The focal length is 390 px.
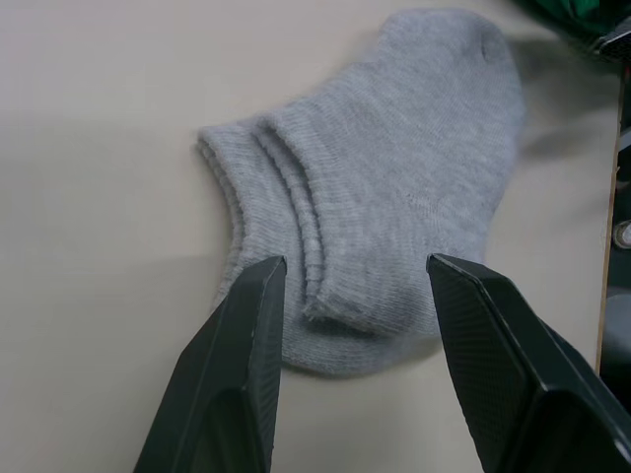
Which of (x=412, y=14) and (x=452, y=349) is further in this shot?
(x=412, y=14)

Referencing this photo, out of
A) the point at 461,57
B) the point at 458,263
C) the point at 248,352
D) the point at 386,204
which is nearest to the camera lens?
the point at 248,352

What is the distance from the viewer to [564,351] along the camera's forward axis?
6.0cm

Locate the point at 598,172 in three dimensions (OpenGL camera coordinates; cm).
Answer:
(14.7, 3.2, -19.8)

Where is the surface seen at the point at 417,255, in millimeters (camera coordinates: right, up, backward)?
(30, -6, -113)

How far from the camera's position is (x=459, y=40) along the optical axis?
169 mm

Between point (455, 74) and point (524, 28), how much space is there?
0.122 metres

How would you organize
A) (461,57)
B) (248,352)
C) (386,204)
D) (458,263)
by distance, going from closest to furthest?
(248,352) < (458,263) < (386,204) < (461,57)

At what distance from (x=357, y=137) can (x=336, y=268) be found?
4.8 cm

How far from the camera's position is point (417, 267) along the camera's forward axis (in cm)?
11.1

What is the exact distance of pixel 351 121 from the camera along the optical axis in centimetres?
12.5

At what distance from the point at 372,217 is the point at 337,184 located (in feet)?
0.045

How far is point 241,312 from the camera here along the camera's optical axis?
0.070 meters

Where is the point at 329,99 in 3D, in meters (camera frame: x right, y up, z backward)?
(0.005, 0.043, -0.124)

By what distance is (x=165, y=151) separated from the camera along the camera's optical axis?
117 mm

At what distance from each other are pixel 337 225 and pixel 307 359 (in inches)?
1.41

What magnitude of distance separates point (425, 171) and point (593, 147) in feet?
0.444

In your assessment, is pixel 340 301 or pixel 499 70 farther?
pixel 499 70

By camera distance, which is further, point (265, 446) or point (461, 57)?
point (461, 57)

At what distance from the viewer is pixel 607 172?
200 mm

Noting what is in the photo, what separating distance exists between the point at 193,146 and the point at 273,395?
8.1 centimetres

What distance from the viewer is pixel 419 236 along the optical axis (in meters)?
0.118

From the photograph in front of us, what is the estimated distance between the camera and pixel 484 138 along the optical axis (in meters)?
0.161
